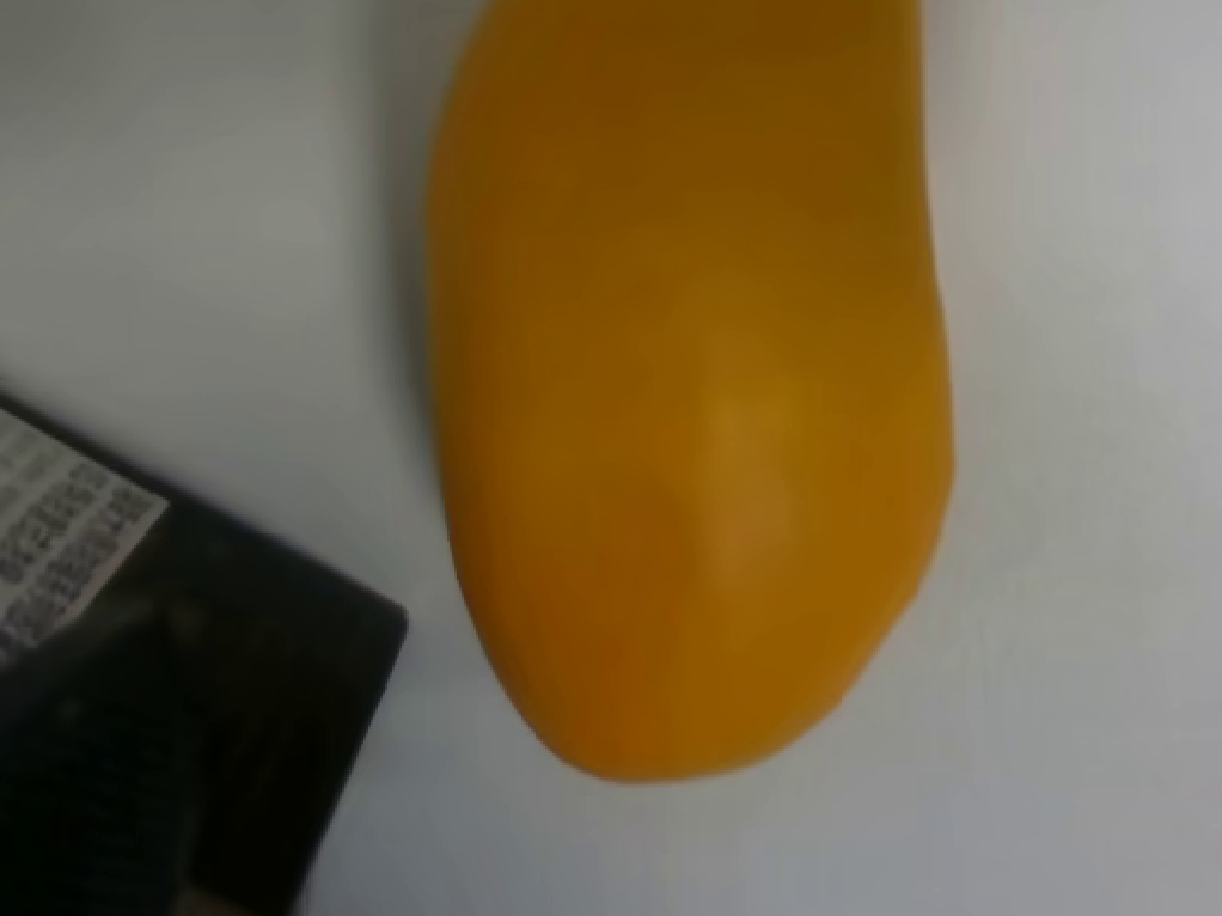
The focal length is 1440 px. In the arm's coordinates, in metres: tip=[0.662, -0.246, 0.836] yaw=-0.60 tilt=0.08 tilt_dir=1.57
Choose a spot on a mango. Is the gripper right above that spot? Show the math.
Mango: at (697, 319)
Going straight down, the gripper lands at: (818, 486)
Offset right in the image ≈ -0.014 m
Offset up in the image ≈ 0.021 m
Image right, in the arm's axes = (cos(yaw), sin(yaw)) = (cos(-0.60), sin(-0.60)) = (0.825, -0.565)
Image up, in the arm's axes = (-sin(yaw), cos(yaw)) = (0.565, 0.825)
Move = offset right · image right + offset up · image up = -0.014 · (0.825, -0.565) + 0.021 · (0.565, 0.825) = (0.000, 0.025) m
New position = tip + move = (0.662, -0.246) + (0.000, 0.025) = (0.662, -0.221) m
Length of the move = √(0.000² + 0.025²) = 0.025 m
Lined up (within 0.02 m)? 0.025 ≥ 0.02, so no
